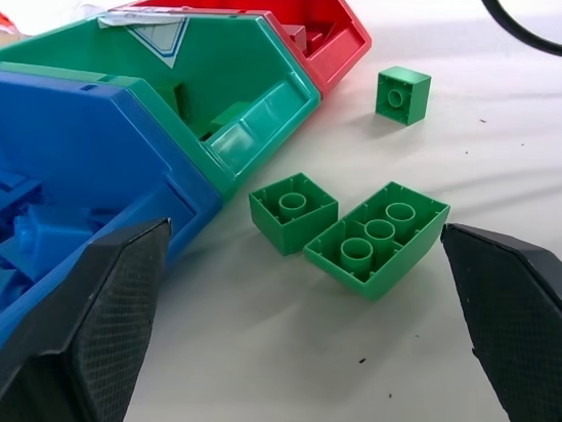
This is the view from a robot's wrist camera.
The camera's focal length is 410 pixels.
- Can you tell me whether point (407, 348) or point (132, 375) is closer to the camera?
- point (132, 375)
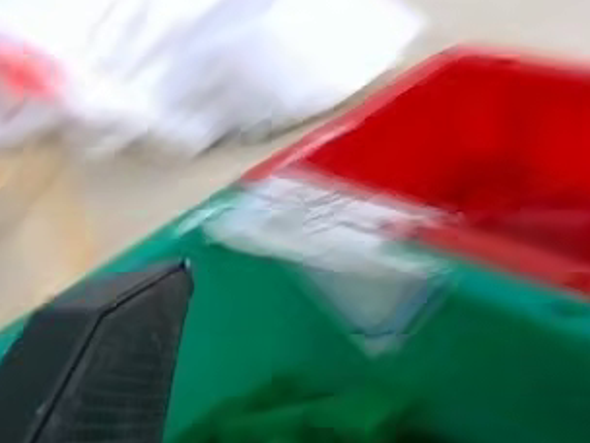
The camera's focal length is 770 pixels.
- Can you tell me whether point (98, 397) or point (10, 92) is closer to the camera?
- point (98, 397)
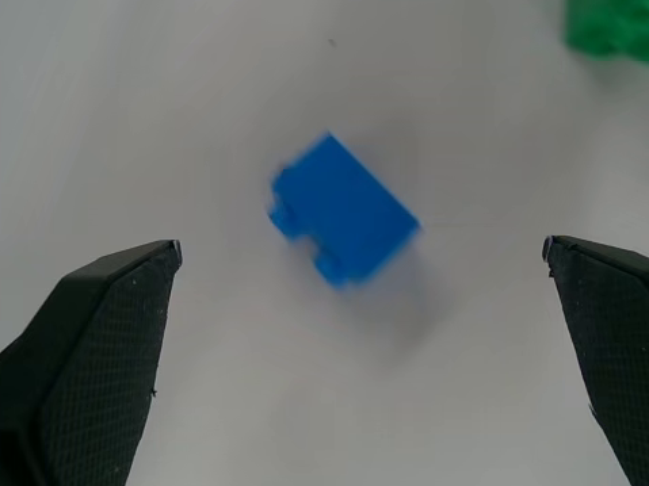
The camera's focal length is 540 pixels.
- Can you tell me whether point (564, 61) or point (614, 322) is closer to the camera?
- point (614, 322)
